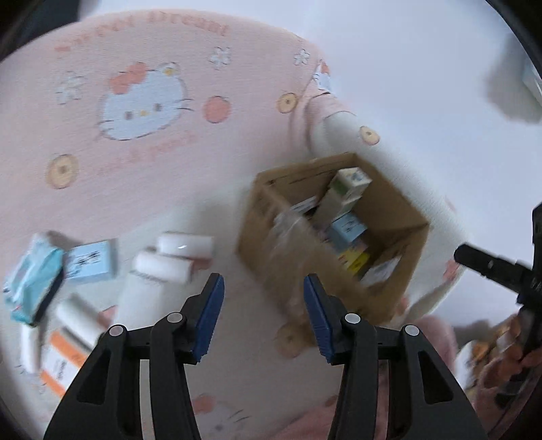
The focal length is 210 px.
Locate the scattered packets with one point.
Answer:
(88,261)

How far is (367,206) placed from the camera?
461 millimetres

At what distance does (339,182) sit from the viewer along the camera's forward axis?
402mm

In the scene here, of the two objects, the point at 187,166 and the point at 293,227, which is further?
the point at 187,166

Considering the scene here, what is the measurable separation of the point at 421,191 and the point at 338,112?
294 mm

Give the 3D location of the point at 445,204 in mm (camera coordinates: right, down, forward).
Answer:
(432, -52, 371)

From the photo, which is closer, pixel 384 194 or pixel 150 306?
pixel 150 306

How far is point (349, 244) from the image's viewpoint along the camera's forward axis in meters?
0.428

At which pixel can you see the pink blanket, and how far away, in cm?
(142, 101), 26.3 cm

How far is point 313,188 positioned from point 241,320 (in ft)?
0.933

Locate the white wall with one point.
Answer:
(423, 67)

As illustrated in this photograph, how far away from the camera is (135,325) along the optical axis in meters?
0.262

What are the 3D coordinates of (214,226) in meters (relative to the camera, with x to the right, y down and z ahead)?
(-0.118, 0.001, 0.444)

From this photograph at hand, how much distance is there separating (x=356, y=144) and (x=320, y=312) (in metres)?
0.523

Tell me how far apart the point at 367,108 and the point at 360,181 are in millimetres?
271

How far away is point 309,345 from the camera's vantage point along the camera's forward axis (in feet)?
1.125

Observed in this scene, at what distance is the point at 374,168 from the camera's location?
0.423 metres

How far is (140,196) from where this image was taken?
14.43 inches

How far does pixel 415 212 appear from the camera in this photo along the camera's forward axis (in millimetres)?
378

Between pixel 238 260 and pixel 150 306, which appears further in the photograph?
pixel 238 260
